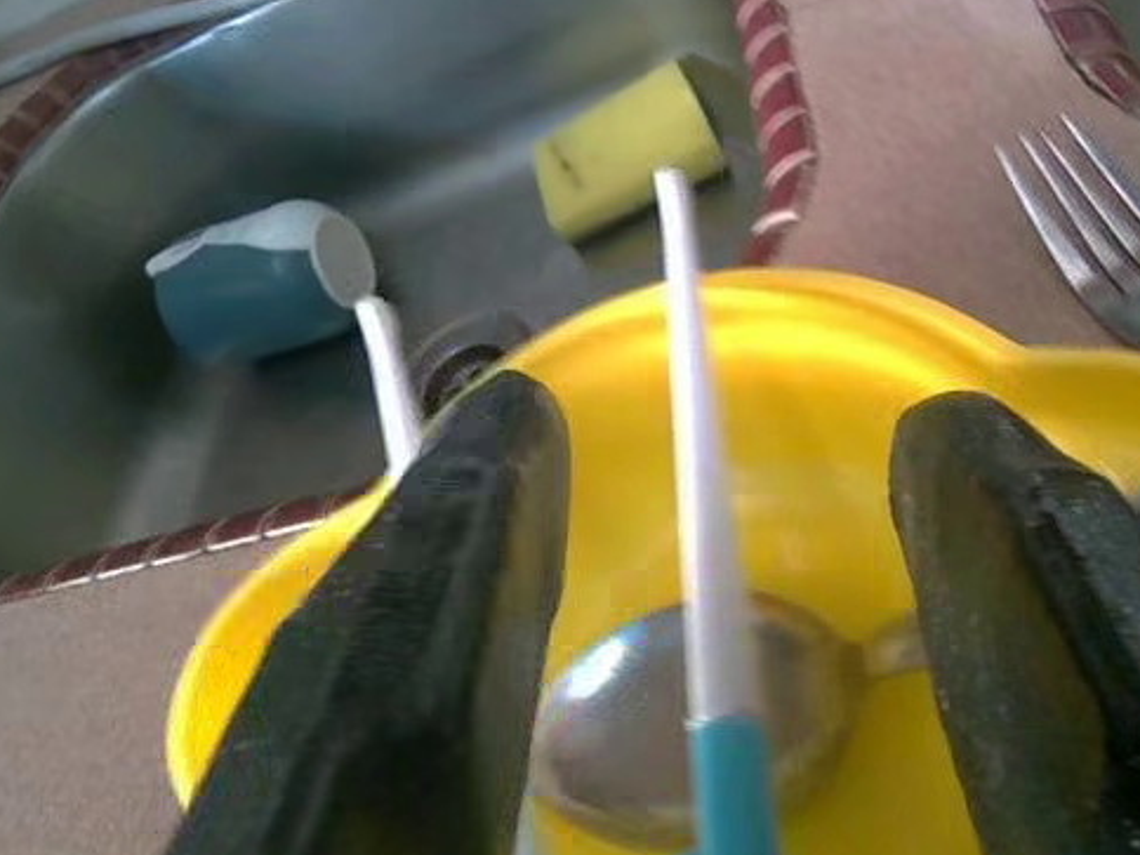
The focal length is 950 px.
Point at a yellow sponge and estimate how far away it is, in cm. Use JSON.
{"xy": [597, 163], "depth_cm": 48.9}
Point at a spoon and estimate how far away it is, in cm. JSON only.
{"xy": [608, 736], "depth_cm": 14.3}
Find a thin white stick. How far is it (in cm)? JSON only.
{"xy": [719, 651], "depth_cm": 9.9}
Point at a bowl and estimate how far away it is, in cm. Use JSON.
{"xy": [827, 356], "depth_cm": 14.1}
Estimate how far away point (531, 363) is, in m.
0.153
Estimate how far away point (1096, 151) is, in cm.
20.2
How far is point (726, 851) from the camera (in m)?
0.086
